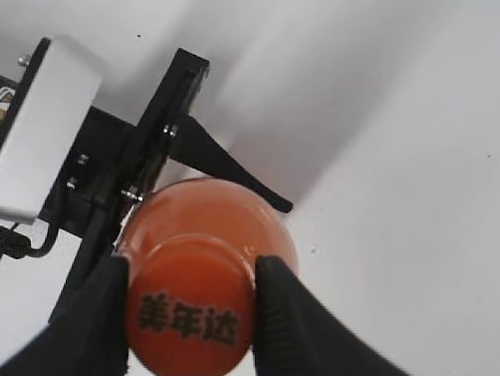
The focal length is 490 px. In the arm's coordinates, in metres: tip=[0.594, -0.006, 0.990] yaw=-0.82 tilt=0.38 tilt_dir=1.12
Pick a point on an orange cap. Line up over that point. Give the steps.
Orange cap: at (188, 309)
Spot straight below the gripper: (193, 294)
Error right in the picture ≈ 0.001 m
Error up in the picture ≈ 0.001 m
Picture right, in the arm's axes = (cos(yaw), sin(yaw)) = (cos(-0.82), sin(-0.82)) = (0.682, -0.731)
Picture up, in the arm's axes = (-sin(yaw), cos(yaw)) = (0.731, 0.682)
Move = error right · picture right + error up · picture up = 0.001 · (0.682, -0.731) + 0.001 · (0.731, 0.682) = (0.001, 0.000) m
New position = tip + move = (0.594, -0.006) + (0.001, 0.000) = (0.595, -0.006) m
Distance to move = √(0.001² + 0.000²) = 0.001 m
Lined up to begin with (within 0.02 m)? 0.001 < 0.02, so yes
